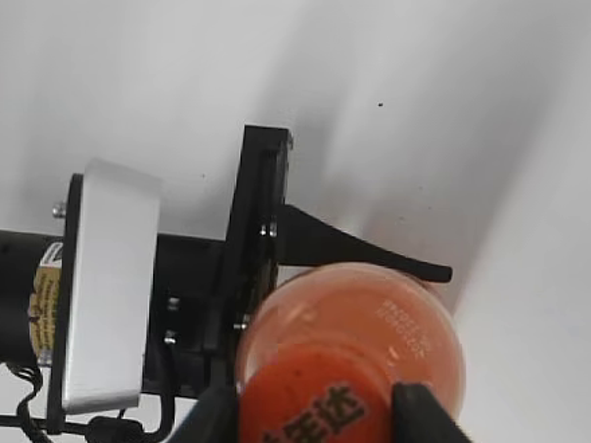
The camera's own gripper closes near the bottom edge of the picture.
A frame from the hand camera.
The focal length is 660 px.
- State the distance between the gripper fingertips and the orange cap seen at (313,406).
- 0.009 metres.
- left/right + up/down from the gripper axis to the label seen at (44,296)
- Left by 0.102 metres; down by 0.031 metres.
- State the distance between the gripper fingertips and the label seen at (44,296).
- 0.172 metres.
